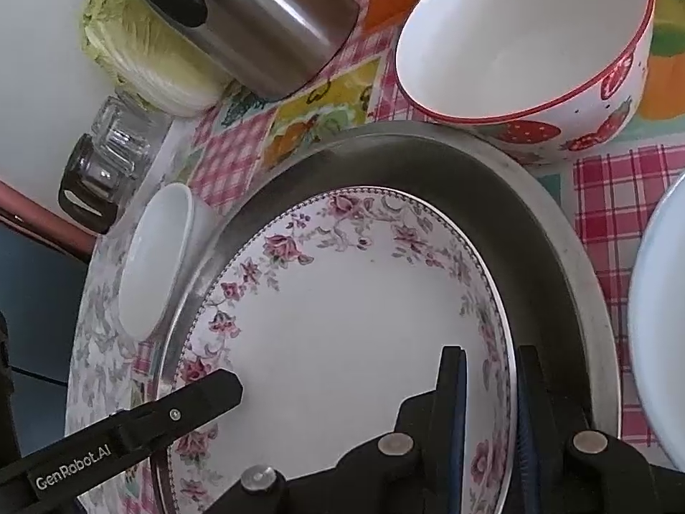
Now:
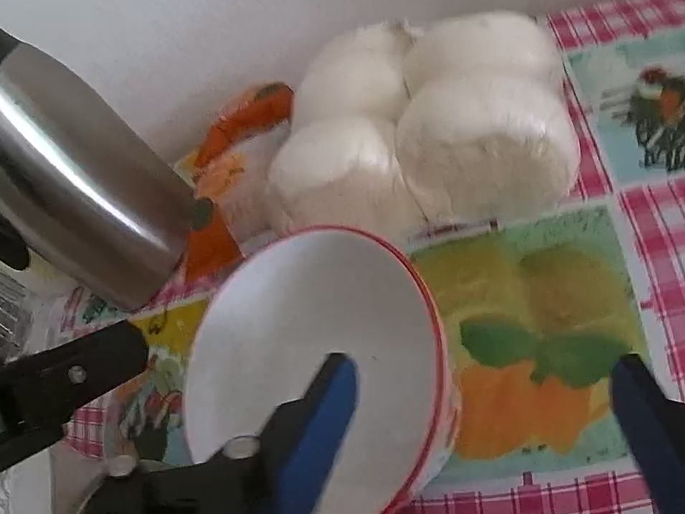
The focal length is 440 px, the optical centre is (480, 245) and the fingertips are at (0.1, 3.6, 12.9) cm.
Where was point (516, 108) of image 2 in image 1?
out of view
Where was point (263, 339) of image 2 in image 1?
[471, 30]
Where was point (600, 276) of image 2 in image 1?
out of view
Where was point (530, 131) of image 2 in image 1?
out of view
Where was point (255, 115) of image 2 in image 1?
out of view
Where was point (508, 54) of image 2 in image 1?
out of view
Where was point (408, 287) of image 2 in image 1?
out of view
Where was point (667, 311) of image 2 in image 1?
out of view
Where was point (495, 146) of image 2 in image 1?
out of view
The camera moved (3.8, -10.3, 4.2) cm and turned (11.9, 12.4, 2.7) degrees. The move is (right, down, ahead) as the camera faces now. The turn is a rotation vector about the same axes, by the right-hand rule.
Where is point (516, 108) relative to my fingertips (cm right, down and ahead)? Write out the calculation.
Match in image 1: out of view, so can't triangulate
Depth ~ 16.0 cm
Right of the camera ~ 1.3 cm
Down from the camera ~ -5.2 cm
From the fingertips = (right, down, depth) - fingertips = (1.3, -5.2, 16.0) - (0.1, 3.6, 12.9) = (1.2, -8.8, 3.1) cm
Between the fingers? no
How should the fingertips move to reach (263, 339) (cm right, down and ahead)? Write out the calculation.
Match in image 1: (471, 30)
Lens distortion: too large to triangulate
Depth ~ 15.9 cm
Right of the camera ~ -8.8 cm
Down from the camera ~ 3.8 cm
From the fingertips = (right, down, depth) - fingertips = (-8.8, 3.8, 15.9) - (0.1, 3.6, 12.9) = (-8.9, 0.2, 3.0) cm
Between the fingers? no
